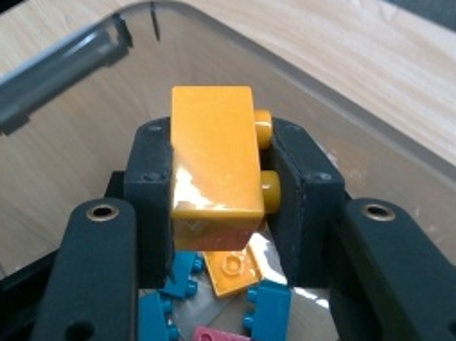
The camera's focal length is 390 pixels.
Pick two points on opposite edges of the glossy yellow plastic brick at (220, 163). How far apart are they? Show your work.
Real span ≈ 4.4 cm
Edges: (220, 87), (220, 250)
Span in pixels = 250 - 87 = 163 px
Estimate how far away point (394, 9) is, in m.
0.39
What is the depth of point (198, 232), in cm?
9.1
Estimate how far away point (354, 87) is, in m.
0.34
